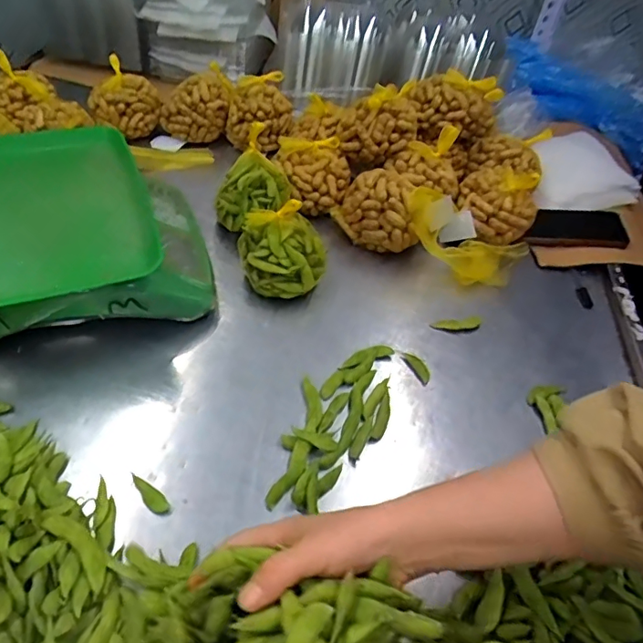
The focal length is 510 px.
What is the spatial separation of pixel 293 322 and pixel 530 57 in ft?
2.212

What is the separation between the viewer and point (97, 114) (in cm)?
79.4

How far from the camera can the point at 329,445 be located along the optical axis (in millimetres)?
522

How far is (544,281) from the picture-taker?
73.7 centimetres

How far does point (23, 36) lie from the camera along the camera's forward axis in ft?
3.910

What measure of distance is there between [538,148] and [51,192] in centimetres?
71.5

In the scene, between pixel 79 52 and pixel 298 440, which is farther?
pixel 79 52

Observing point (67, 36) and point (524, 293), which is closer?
point (524, 293)

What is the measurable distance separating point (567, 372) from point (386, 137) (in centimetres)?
39.4

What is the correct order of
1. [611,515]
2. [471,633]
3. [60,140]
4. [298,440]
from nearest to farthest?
[611,515] < [471,633] < [298,440] < [60,140]

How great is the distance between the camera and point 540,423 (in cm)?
58.6

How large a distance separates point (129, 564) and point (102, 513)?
5.6 centimetres

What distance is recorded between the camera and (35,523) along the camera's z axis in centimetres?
41.5

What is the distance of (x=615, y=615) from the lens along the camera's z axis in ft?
1.475

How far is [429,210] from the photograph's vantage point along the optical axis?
0.688 m

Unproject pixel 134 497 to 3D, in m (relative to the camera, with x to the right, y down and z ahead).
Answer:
(-0.172, 0.161, 0.470)

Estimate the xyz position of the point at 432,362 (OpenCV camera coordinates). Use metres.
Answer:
(0.132, 0.048, 0.631)

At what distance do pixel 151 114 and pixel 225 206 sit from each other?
270mm

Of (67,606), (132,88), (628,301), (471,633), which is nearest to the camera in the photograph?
(67,606)

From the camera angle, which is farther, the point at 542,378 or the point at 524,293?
the point at 524,293

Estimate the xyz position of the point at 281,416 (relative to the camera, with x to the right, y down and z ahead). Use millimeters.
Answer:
(-44, 101, 555)

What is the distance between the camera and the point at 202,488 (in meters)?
0.491

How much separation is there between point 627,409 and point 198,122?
703 millimetres
